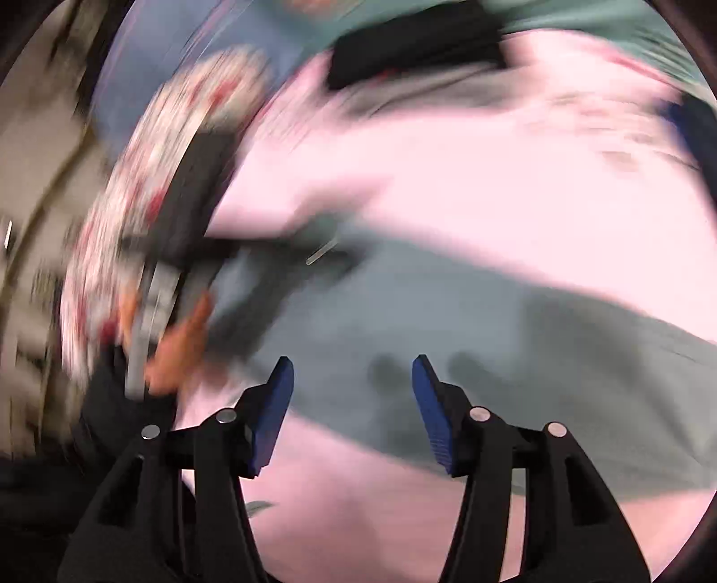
Q: The spot at pixel (167, 165) or the spot at pixel (250, 381): which one is nearer the camera?
A: the spot at pixel (250, 381)
Q: farther from camera: the spot at pixel (156, 148) or the spot at pixel (388, 289)?
A: the spot at pixel (156, 148)
Q: Quick one: the spot at pixel (406, 93) or the spot at pixel (141, 305), which is farther out from the camera?
A: the spot at pixel (406, 93)
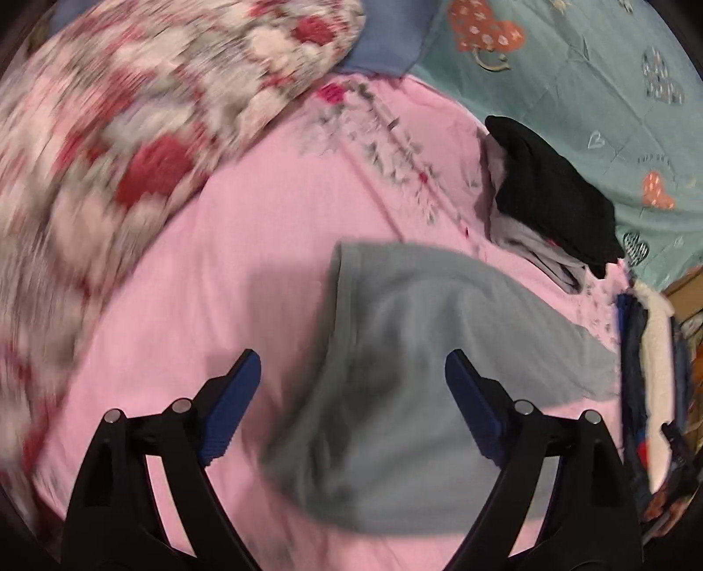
Q: The spot at pixel (471, 374) or the spot at pixel (302, 417): which one is nearer the camera?
A: the spot at pixel (471, 374)
Q: farther from camera: the spot at pixel (393, 392) or the spot at pixel (314, 219)?
A: the spot at pixel (314, 219)
Q: Quick one: the spot at pixel (543, 369) or the spot at pixel (555, 116), which is farther out from the camera?
A: the spot at pixel (555, 116)
